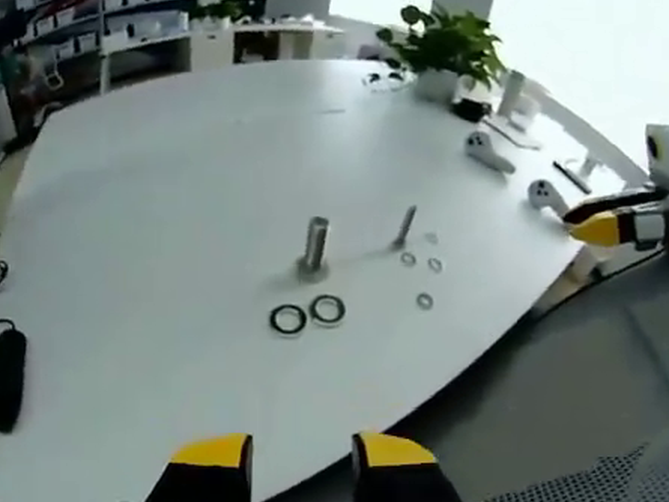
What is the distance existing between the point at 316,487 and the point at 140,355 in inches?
7.38

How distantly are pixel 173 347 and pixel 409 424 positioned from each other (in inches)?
8.53

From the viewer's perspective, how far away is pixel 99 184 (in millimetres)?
400

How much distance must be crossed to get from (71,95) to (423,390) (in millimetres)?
4750

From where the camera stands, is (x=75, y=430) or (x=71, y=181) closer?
(x=75, y=430)

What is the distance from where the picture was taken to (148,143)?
1.644 ft

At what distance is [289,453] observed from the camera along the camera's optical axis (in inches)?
7.91

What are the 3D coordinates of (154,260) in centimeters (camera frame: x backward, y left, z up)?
(-30.9, 19.6, -0.6)

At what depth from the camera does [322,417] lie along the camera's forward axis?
8.90 inches

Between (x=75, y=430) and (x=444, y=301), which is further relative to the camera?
(x=444, y=301)

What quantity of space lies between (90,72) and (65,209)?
433.7 cm

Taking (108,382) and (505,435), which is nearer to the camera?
(108,382)

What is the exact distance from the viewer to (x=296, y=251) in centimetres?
34.8

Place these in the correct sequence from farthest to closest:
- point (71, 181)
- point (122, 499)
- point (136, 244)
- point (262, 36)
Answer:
point (262, 36) → point (71, 181) → point (136, 244) → point (122, 499)

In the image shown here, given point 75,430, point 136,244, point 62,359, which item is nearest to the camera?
point 75,430

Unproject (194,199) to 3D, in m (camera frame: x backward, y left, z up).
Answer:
(-0.391, 0.182, 0.073)

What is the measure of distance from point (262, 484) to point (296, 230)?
0.892 feet

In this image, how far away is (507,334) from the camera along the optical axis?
0.321 m

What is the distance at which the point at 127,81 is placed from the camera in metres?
3.062

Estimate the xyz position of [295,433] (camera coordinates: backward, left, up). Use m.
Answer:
(-0.213, 0.027, -0.138)

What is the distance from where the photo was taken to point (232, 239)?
0.347 metres

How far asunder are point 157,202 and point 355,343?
31.6 cm

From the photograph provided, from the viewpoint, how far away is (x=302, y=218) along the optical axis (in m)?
0.390
